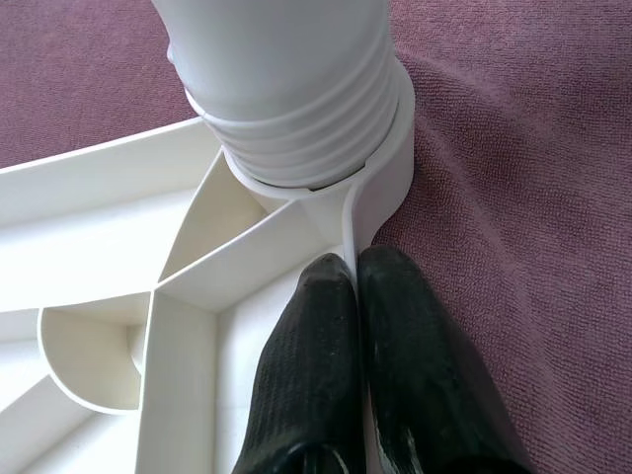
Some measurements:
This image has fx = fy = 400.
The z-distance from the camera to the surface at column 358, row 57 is 7.6 centimetres.
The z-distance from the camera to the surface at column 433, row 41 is 15.1 centimetres.
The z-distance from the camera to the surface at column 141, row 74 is 20.9 centimetres.
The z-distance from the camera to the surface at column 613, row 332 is 9.8 centimetres.
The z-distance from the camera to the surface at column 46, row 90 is 24.5 centimetres.
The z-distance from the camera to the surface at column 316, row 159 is 9.2 centimetres.
